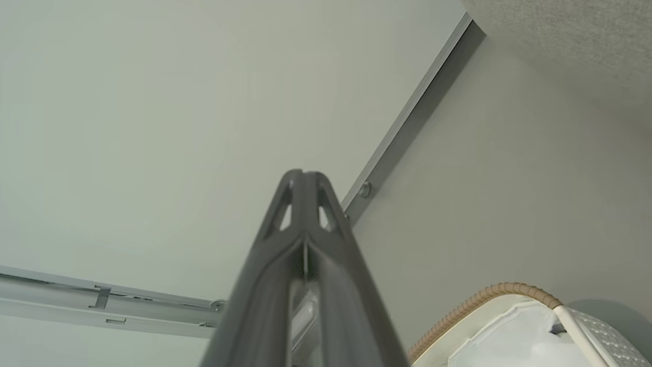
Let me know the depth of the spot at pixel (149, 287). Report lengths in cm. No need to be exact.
85cm
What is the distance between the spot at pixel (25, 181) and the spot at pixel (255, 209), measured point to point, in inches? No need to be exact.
17in
